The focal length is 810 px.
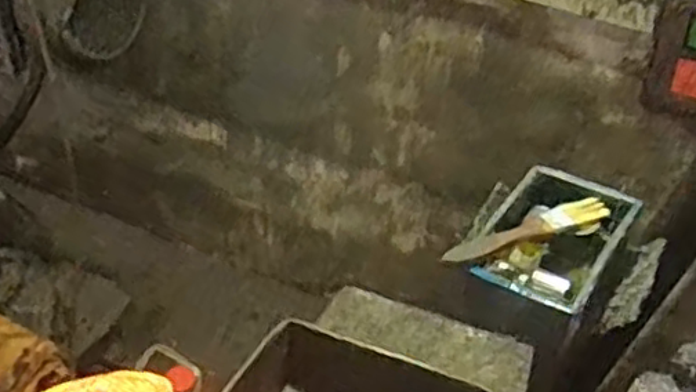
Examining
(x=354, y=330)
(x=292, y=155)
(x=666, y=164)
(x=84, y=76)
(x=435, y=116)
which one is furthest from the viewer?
(x=84, y=76)

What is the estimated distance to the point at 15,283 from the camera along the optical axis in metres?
1.343

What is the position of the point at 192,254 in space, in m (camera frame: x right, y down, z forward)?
(-0.390, 0.148, 2.059)

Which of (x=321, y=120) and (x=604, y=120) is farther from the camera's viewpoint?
(x=321, y=120)

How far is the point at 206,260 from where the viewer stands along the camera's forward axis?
6.713 ft

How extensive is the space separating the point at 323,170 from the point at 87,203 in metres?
0.738

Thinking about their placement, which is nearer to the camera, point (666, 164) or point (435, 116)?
point (666, 164)

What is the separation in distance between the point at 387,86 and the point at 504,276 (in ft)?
3.032

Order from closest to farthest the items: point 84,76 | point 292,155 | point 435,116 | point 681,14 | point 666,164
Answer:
point 681,14 < point 666,164 < point 435,116 < point 292,155 < point 84,76

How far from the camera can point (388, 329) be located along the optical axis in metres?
1.125

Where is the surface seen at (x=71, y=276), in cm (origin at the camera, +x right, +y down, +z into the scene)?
(-49.7, 14.5, 148.0)

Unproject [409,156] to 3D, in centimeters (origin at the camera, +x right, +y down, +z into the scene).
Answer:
(12.3, -7.9, 162.0)

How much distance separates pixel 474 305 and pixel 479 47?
0.648 m

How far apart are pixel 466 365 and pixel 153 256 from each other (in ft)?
3.988

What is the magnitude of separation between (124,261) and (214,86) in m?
0.607

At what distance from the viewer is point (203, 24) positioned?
1.693 metres

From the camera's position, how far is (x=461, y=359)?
1085 mm

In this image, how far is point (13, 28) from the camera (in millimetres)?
1102

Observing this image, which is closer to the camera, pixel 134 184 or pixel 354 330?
pixel 354 330

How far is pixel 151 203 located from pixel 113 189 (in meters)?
0.109

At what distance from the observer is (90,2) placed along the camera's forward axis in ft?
3.584

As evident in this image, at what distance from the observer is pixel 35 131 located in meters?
2.106

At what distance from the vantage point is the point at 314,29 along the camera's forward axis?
5.095ft
